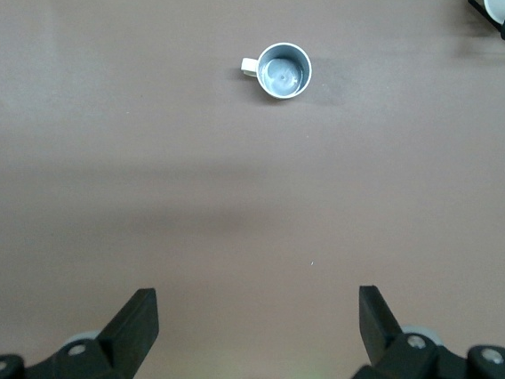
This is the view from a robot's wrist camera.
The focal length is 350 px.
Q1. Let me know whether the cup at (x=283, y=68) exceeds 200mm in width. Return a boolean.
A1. false

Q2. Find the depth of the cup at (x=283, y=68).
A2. around 596mm

